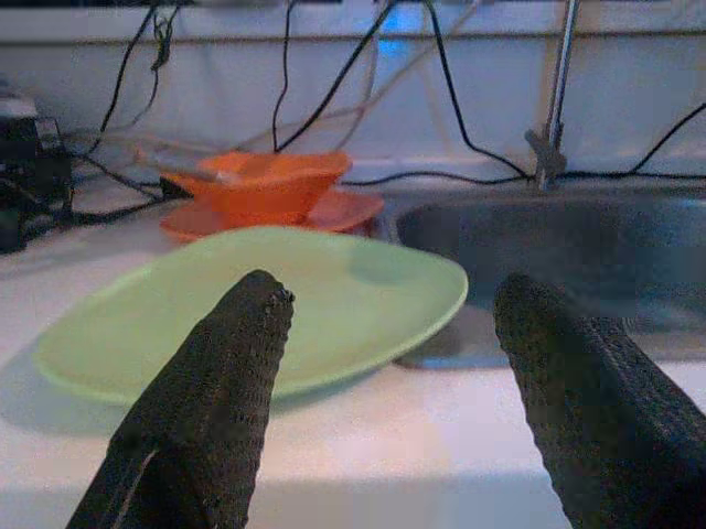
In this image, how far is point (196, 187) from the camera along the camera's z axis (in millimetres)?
410

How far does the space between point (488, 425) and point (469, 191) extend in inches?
18.61

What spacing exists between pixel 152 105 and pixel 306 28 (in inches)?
9.49

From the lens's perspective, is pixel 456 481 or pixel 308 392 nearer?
pixel 456 481

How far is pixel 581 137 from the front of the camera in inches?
25.91

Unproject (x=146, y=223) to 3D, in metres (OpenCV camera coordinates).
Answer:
(-0.238, -0.048, 0.502)

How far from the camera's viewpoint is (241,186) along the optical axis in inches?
15.68

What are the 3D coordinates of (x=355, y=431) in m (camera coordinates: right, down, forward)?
(-0.001, 0.072, 0.193)

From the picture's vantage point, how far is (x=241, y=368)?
0.238 ft

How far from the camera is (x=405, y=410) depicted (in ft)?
0.667

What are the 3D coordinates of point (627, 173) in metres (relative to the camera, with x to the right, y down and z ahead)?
(0.404, -0.138, 0.663)

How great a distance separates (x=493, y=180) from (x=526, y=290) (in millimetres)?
599

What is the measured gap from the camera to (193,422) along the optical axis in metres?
0.060

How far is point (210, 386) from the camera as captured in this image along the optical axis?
0.213ft

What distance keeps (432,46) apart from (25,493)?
615mm

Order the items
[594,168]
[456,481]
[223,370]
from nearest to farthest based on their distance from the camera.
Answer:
[223,370] → [456,481] → [594,168]

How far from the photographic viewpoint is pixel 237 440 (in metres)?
0.069

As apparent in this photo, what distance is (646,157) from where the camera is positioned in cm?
65.7

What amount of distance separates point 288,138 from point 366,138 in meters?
0.112

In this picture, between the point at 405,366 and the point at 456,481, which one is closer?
the point at 456,481

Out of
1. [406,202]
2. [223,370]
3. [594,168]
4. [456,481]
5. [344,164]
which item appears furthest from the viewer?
[594,168]

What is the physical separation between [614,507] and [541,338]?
29mm
